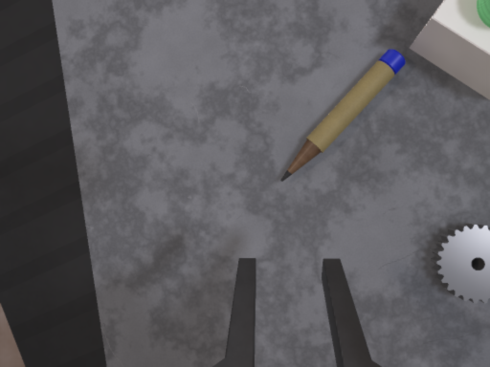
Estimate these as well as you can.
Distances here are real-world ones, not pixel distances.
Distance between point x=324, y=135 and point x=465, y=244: 4 inches
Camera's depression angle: 83 deg
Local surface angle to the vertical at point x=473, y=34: 90 deg
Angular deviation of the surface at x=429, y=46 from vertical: 0 deg
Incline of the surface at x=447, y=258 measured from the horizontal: 0 deg
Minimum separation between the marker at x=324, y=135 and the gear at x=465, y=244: 3 inches
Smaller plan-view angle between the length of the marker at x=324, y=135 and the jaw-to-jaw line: 47 deg
